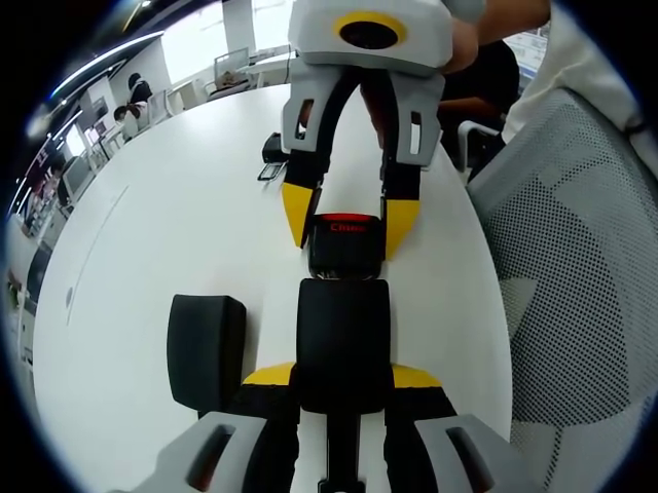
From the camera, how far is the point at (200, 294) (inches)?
5.9 in
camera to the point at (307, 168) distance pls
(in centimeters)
13.3 cm
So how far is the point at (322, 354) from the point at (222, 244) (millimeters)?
137 mm
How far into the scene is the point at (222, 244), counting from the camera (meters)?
0.175 m
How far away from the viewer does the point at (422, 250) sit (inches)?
6.8 in
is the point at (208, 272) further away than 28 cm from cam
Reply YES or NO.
NO
